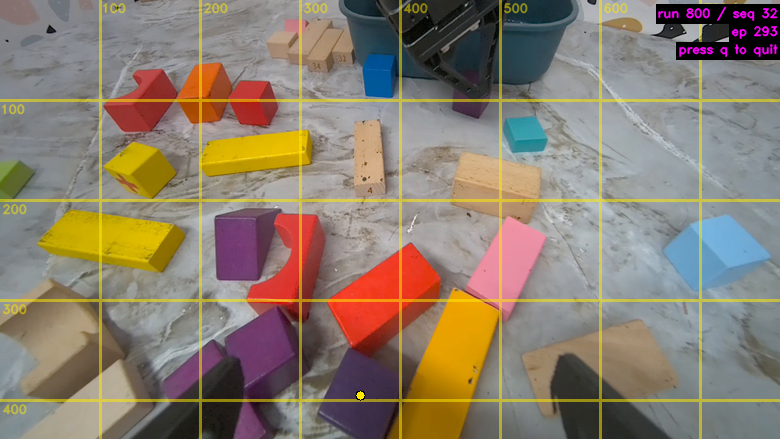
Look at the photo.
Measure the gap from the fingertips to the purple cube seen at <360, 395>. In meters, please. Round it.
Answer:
0.07
